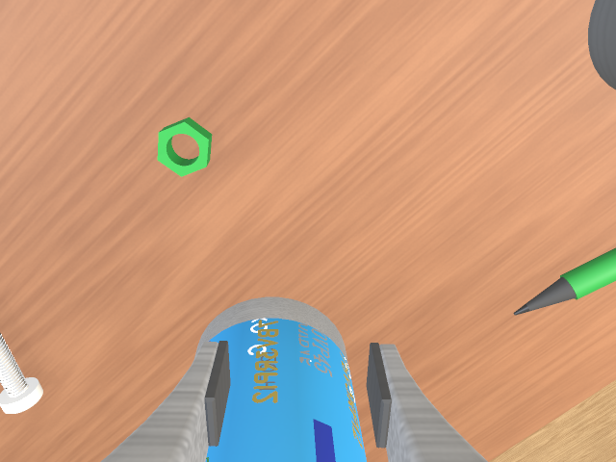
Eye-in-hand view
(1) How far back from the lens is point column 82, row 70?
Solution: 6.1 in
(2) How far back from the lens is point column 563, row 367?
Solution: 8.4 in
(3) How far back from the lens is the bolt located at column 15, row 384?
Solution: 7.5 in
